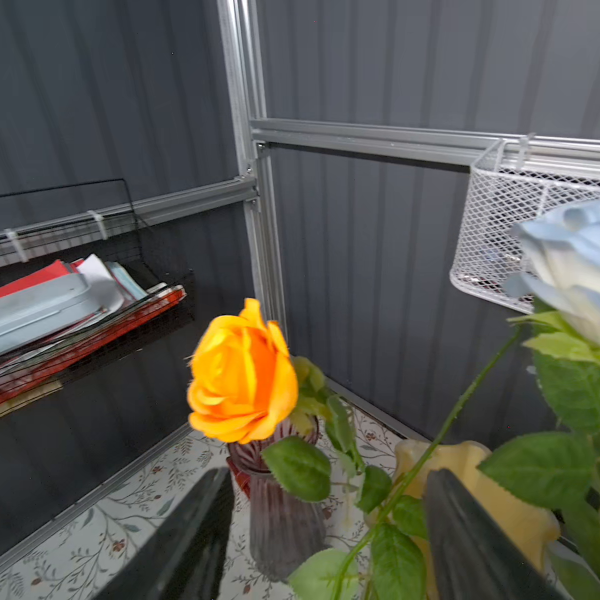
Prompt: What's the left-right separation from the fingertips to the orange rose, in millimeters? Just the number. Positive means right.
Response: -46

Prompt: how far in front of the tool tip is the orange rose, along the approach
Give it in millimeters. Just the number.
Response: 70

